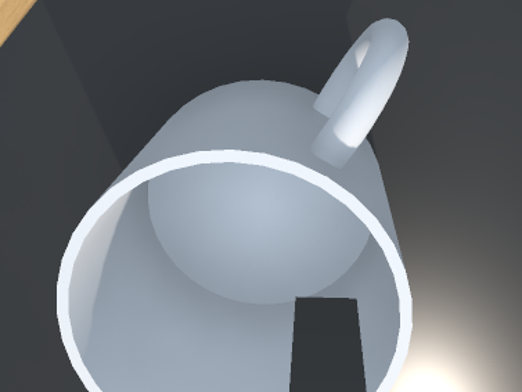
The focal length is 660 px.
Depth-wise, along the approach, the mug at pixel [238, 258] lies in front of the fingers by 11.8 cm.
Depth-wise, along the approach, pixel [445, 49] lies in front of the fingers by 12.1 cm.
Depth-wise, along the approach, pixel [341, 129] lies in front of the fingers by 4.9 cm.
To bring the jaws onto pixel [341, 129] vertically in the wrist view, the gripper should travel 2.6 cm up.
